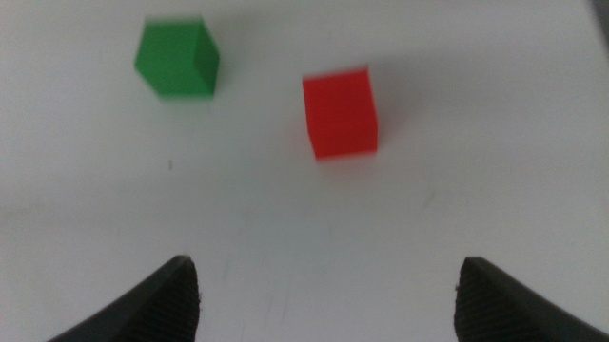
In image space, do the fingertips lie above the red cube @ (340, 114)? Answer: No.
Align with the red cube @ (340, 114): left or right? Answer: For the red cube @ (340, 114), it's right.
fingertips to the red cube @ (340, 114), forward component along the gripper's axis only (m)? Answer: Close to 0.194 m.
